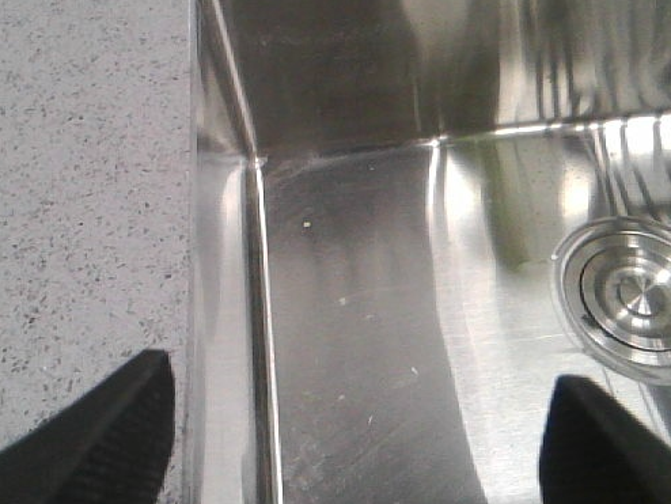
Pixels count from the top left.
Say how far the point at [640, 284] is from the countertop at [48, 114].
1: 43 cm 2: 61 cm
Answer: 1: 43 cm
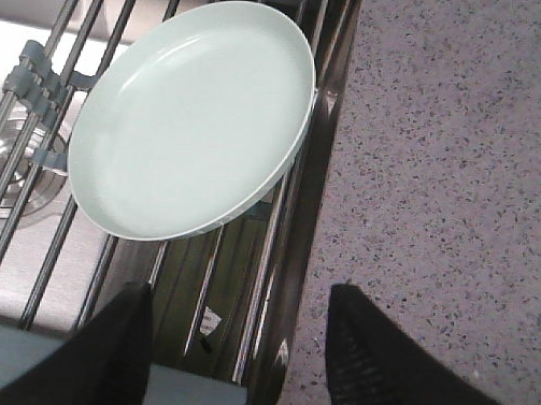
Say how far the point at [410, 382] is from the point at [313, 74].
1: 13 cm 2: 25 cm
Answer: 2: 25 cm
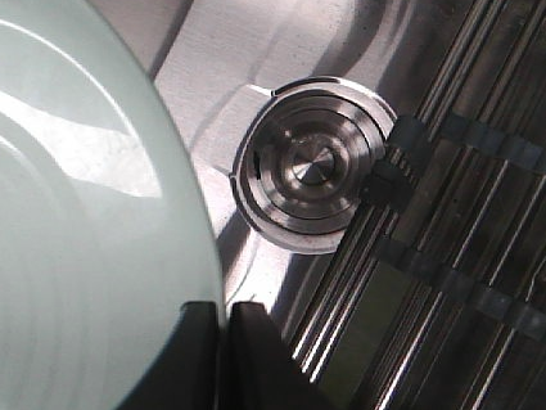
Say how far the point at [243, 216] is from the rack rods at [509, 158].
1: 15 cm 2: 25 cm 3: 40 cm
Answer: 2: 25 cm
